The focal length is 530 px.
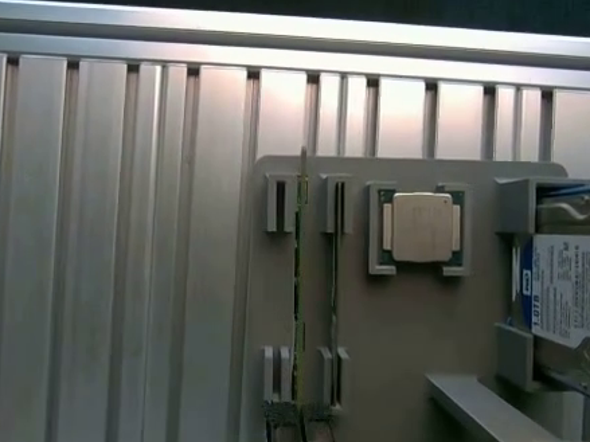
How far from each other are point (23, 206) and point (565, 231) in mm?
326

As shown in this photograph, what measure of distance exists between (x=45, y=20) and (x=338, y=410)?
311 mm

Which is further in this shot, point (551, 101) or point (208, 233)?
point (551, 101)

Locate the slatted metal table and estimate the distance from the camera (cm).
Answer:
(46,294), 33.6 cm

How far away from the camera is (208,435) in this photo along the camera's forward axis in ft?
1.12

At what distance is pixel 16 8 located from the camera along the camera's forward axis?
337 mm

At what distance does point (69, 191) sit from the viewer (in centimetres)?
34.1

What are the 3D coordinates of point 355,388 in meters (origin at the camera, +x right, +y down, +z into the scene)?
(0.039, 0.108, 0.341)

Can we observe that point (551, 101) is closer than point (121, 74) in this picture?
No

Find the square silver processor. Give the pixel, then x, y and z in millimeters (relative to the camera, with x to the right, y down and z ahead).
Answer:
(422, 226), at (79, 3, 334)

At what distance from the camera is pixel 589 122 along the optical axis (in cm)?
36.6

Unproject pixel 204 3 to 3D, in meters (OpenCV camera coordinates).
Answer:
(-0.205, -0.494, 1.189)

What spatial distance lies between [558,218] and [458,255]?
0.06 metres

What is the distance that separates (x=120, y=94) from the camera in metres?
0.34

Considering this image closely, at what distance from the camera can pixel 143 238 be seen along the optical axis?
0.34m

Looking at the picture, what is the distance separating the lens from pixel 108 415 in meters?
0.34

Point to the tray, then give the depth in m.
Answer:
[381,336], 0.344 m

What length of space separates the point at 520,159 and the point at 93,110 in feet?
0.94

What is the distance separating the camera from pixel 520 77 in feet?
1.19
